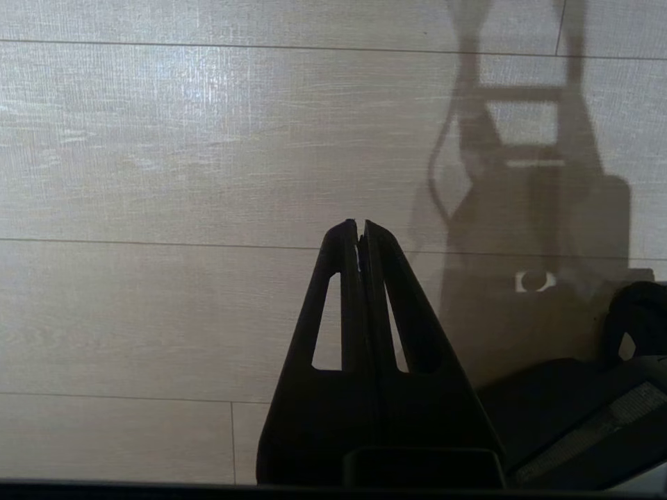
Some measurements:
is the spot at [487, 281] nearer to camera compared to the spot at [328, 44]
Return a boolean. False
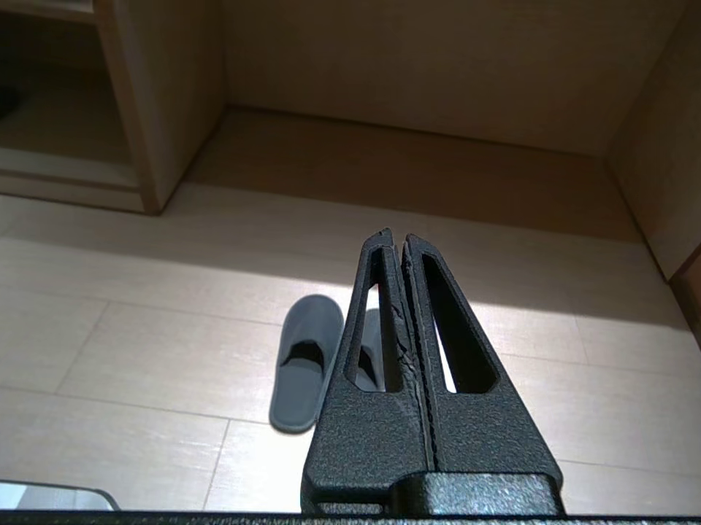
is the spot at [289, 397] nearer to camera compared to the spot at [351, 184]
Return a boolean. True
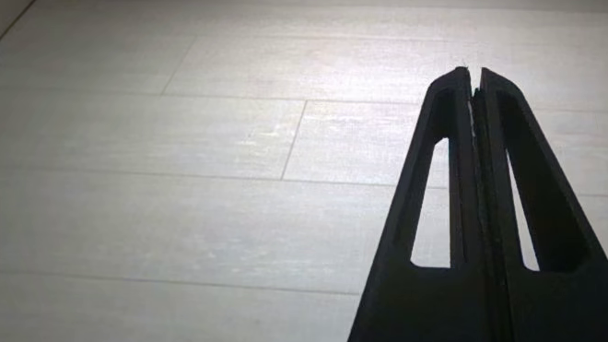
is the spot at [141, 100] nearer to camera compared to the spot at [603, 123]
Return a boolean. False
